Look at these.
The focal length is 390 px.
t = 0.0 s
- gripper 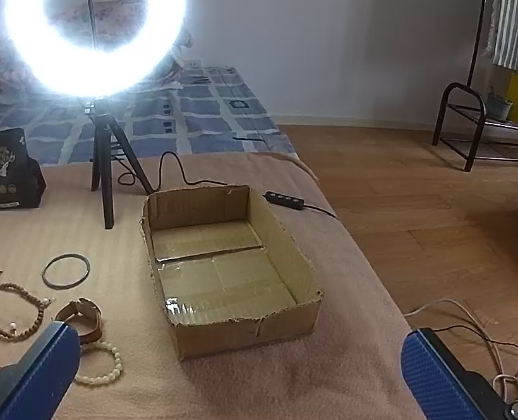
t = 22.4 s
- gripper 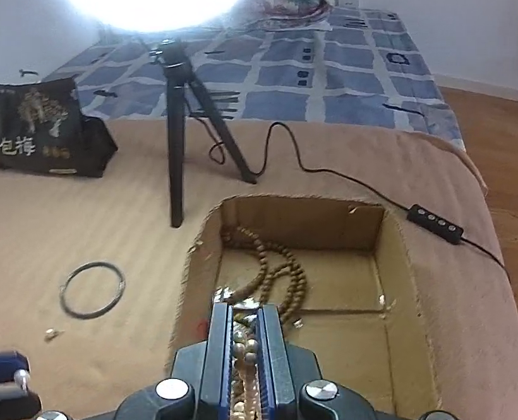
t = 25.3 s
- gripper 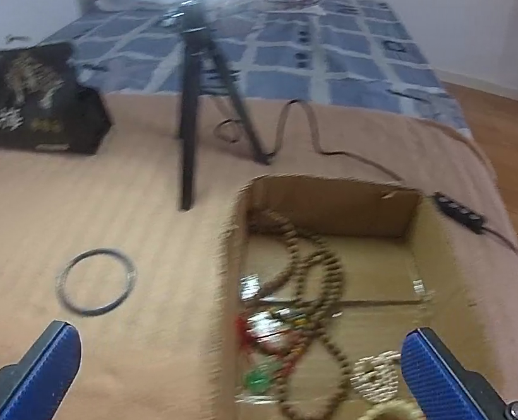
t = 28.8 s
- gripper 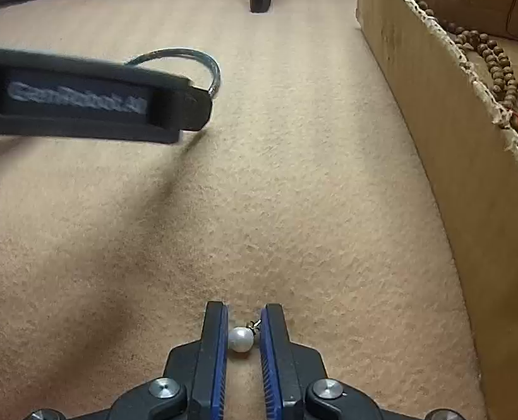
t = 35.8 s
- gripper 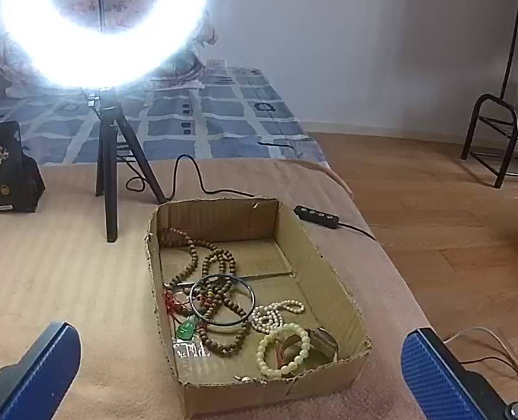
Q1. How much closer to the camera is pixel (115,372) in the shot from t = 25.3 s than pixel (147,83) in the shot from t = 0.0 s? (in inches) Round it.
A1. 41

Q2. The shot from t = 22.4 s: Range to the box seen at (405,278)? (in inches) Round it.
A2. 12

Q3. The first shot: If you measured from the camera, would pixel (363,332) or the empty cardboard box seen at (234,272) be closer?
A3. pixel (363,332)

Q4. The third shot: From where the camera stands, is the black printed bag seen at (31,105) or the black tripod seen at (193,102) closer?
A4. black tripod

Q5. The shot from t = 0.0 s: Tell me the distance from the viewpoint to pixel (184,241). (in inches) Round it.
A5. 22

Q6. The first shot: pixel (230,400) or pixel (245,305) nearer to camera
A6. pixel (230,400)

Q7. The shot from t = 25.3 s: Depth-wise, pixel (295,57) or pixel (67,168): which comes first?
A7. pixel (67,168)

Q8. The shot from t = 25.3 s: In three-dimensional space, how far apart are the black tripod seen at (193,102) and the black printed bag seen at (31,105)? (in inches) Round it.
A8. 9

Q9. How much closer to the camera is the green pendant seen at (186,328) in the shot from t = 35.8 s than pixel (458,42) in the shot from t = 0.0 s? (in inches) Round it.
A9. 61

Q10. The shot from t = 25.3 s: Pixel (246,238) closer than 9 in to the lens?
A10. no

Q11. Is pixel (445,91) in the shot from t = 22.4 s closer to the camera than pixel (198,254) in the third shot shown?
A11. no

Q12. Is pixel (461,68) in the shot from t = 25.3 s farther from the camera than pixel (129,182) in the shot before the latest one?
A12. yes

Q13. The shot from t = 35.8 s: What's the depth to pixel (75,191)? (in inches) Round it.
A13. 24

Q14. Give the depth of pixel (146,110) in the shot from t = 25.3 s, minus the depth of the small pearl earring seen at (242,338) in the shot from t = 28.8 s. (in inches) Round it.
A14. 16

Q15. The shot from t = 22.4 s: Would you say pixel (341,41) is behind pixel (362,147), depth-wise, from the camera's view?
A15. yes

